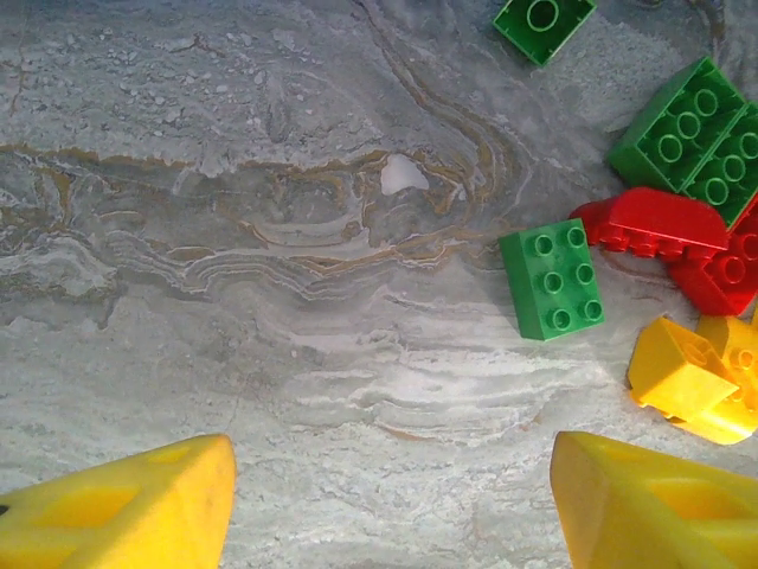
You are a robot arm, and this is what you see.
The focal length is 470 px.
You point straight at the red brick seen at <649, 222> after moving 4.3 inches to the right and 0.4 inches up.
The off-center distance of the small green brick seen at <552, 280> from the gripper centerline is 2.7 inches to the right.
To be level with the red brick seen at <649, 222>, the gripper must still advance 4.8 inches.
